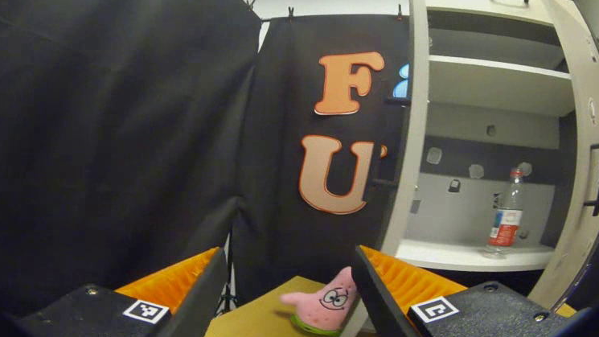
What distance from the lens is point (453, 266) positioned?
40.1 cm

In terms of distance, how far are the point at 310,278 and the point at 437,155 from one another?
2.570ft

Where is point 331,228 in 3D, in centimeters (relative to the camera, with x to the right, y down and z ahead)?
(12.5, 26.8, 98.3)

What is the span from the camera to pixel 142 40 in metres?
0.51

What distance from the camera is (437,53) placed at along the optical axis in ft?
2.02

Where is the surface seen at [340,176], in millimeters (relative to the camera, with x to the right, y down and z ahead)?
(153, 37, 955)

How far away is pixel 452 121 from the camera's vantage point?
2.097 ft

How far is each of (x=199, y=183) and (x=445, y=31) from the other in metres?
0.93

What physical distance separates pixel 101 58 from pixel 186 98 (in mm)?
326

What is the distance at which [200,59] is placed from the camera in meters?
0.74

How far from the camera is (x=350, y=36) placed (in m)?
0.96

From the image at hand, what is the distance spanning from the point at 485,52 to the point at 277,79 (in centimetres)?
82.9

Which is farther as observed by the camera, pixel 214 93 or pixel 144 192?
pixel 214 93

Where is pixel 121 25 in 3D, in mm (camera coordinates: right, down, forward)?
(-452, -381, 430)

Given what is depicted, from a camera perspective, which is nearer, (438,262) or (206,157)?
(438,262)

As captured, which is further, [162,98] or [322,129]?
[322,129]

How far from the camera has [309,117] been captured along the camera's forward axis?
1.00m

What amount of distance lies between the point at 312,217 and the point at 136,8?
39.62 inches

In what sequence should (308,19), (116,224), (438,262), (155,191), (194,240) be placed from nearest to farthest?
(438,262) < (116,224) < (155,191) < (194,240) < (308,19)

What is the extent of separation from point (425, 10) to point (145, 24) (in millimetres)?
678

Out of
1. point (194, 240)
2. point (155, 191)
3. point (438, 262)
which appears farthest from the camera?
point (194, 240)

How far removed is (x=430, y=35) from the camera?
0.54 meters

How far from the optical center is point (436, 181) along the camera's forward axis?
0.65 m
